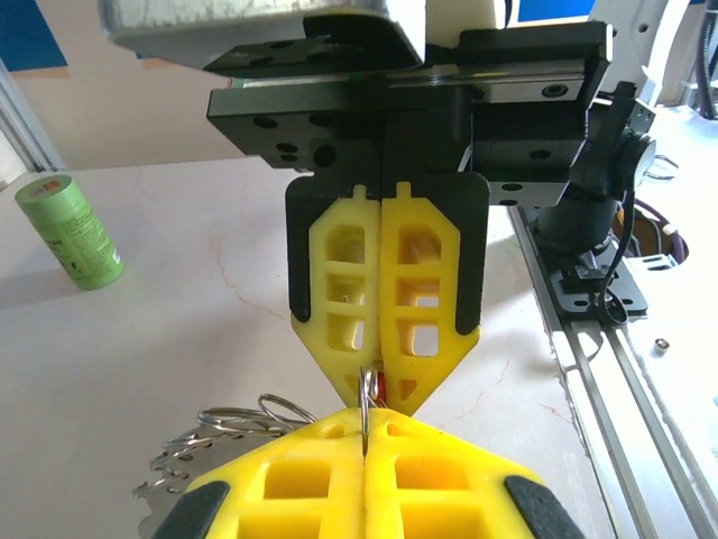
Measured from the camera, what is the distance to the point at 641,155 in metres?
0.306

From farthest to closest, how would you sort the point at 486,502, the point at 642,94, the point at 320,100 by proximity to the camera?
the point at 642,94 > the point at 320,100 > the point at 486,502

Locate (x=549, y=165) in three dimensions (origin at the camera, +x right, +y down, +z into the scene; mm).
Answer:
(58, -31, 134)

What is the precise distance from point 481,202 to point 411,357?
1.70 inches

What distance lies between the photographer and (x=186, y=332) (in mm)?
391

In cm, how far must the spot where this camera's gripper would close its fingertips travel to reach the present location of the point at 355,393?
2.7

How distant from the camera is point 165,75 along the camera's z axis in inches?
25.76

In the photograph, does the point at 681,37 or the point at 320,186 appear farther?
the point at 681,37

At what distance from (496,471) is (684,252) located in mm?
441

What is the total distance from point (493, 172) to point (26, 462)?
0.370 meters

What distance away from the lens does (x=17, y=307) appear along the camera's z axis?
0.443 meters

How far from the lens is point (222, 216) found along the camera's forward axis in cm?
52.7

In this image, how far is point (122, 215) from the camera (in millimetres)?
554

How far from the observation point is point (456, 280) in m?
0.110

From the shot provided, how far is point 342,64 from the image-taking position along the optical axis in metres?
0.097

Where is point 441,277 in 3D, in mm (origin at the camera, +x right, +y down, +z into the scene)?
(20, 2, 111)

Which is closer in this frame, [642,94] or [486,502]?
[486,502]

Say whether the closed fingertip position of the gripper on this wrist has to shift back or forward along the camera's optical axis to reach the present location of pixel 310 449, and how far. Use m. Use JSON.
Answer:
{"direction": "back", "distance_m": 0.019}

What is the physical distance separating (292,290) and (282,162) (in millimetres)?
46

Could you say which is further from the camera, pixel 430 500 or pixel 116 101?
pixel 116 101

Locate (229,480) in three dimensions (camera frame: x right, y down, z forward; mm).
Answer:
(-20, 32, 66)

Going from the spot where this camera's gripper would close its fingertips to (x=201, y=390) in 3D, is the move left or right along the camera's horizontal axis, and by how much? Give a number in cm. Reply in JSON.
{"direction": "left", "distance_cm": 12.5}

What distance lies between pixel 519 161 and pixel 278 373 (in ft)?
0.880

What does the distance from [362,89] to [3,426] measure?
0.393 metres

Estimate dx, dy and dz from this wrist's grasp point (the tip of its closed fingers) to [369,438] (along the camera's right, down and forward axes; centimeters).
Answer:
(0.0, -0.5, -1.7)

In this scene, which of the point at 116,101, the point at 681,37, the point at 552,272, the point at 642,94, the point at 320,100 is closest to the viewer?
the point at 320,100

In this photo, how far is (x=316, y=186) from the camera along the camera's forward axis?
118mm
